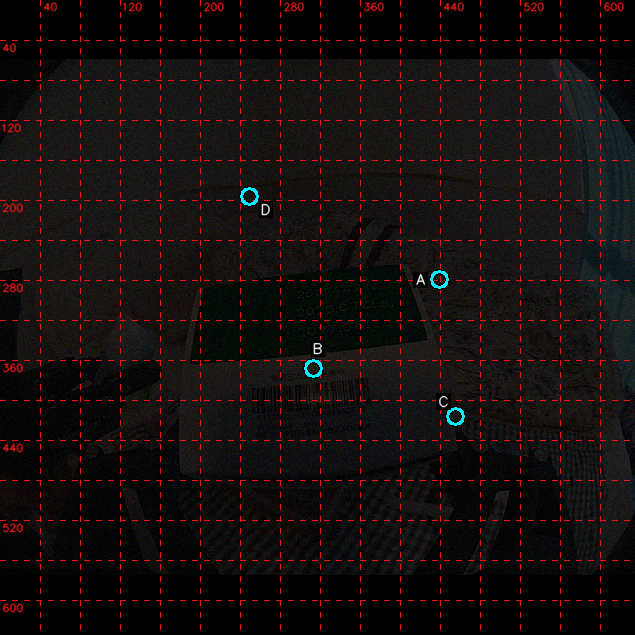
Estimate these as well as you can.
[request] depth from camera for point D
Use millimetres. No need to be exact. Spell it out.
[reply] One thousand five hundred thirty-five millimetres.
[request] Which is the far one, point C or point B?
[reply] Point C.
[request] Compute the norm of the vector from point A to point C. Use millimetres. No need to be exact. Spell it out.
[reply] Four hundred fifty-six millimetres.
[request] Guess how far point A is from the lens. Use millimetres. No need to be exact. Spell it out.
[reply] Seven hundred twenty-six millimetres.
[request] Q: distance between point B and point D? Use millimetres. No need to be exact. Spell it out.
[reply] One thousand eight hundred millimetres.
